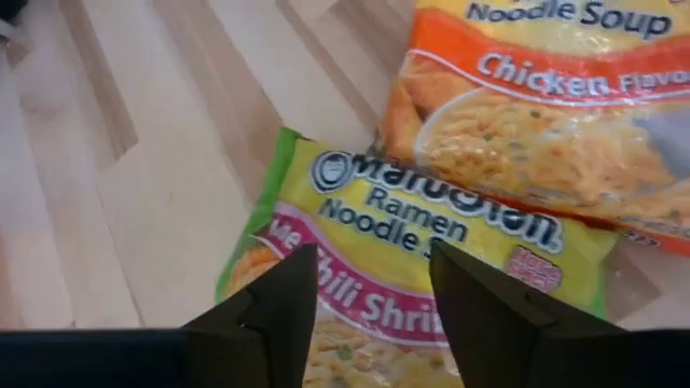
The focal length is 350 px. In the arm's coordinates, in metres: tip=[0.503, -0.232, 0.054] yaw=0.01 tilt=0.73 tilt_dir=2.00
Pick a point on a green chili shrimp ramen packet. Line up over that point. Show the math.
Green chili shrimp ramen packet: at (401, 262)
Spot straight below the gripper: (389, 263)
Error right in the picture ≈ 0.003 m
Error up in the picture ≈ 0.001 m
Picture right, in the arm's axes = (cos(yaw), sin(yaw)) = (cos(0.01), sin(0.01)) = (1.000, 0.010)
Picture up, in the arm's axes = (-sin(yaw), cos(yaw)) = (-0.010, 1.000)
Move = error right · picture right + error up · picture up = 0.003 · (1.000, 0.010) + 0.001 · (-0.010, 1.000) = (0.003, 0.001) m
Target = tip + move = (0.503, -0.232) + (0.003, 0.001) = (0.506, -0.231) m
Length of the move = √(0.003² + 0.001²) = 0.003 m
Lined up before the move (within 0.02 m)? 0.003 < 0.02, so yes
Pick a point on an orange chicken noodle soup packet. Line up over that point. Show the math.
Orange chicken noodle soup packet: at (550, 119)
Spot straight below the gripper: (389, 263)
Error right in the picture ≈ 0.058 m
Error up in the picture ≈ 0.049 m
Picture right, in the arm's axes = (cos(yaw), sin(yaw)) = (cos(0.01), sin(0.01)) = (1.000, 0.010)
Picture up, in the arm's axes = (-sin(yaw), cos(yaw)) = (-0.010, 1.000)
Move = error right · picture right + error up · picture up = 0.058 · (1.000, 0.010) + 0.049 · (-0.010, 1.000) = (0.058, 0.050) m
Target = tip + move = (0.503, -0.232) + (0.058, 0.050) = (0.561, -0.182) m
Length of the move = √(0.058² + 0.050²) = 0.077 m
Lined up before the move (within 0.02 m)? 0.077 ≥ 0.02, so no
